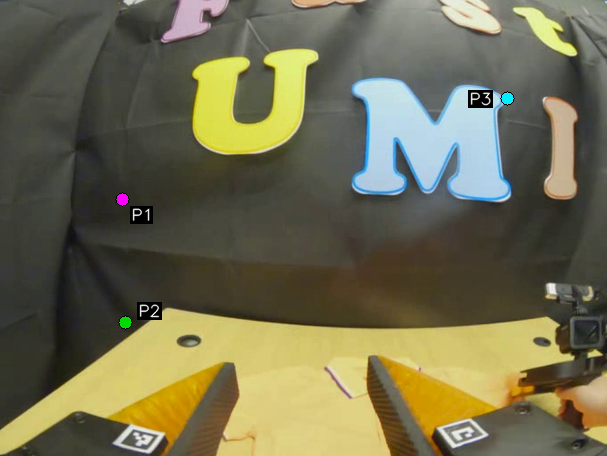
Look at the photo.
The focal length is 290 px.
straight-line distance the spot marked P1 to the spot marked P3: 110.5 cm
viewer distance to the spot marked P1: 69.5 cm
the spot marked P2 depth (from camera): 73.8 cm
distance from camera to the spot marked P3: 53.5 cm
